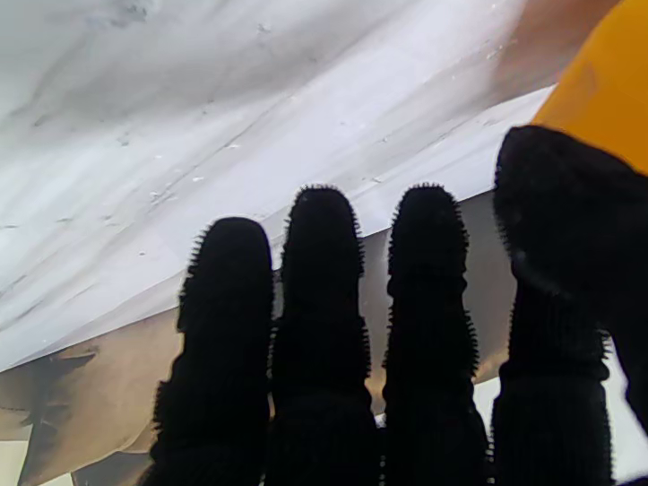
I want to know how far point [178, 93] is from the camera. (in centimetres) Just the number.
16.4
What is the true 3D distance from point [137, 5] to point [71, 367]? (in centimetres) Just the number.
53.0
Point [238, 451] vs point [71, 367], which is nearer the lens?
point [238, 451]
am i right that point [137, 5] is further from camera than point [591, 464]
Yep.
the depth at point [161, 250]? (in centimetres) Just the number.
33.1
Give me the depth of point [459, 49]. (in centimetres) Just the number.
18.6
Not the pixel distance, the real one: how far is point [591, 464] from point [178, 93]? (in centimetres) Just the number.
15.2
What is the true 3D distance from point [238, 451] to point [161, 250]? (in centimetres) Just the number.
25.4
